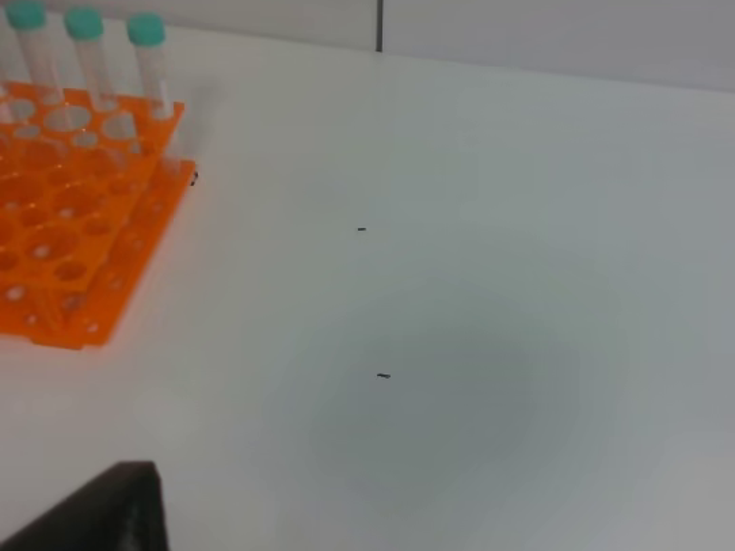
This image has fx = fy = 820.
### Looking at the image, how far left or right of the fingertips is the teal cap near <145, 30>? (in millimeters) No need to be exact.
left by 155

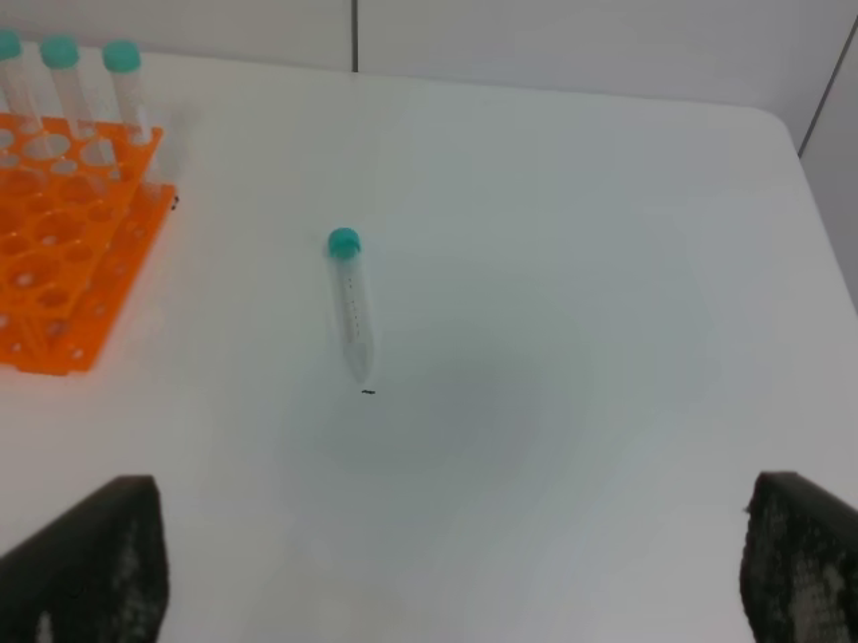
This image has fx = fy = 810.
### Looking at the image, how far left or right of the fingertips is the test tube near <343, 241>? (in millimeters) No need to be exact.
left by 48

